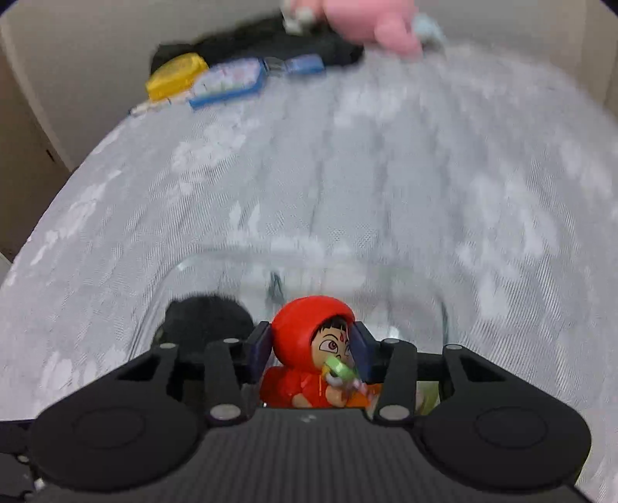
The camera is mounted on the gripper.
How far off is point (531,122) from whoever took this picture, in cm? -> 35.9 cm.
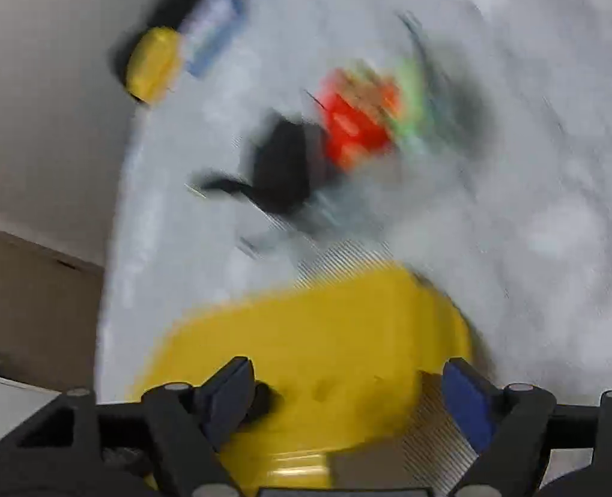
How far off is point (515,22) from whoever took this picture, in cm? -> 27.2 cm.
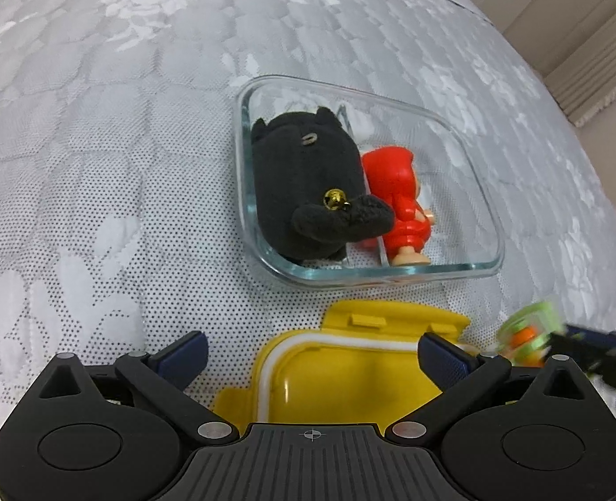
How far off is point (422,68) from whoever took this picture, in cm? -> 39.5 cm.
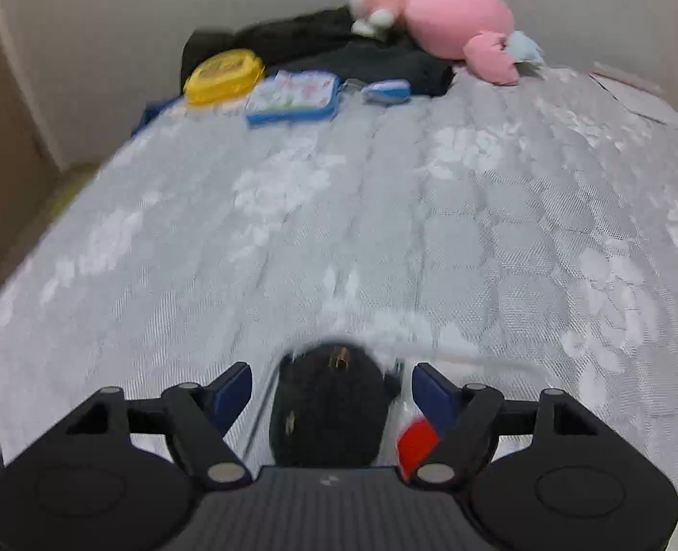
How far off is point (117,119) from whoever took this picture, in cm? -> 137.4 cm.
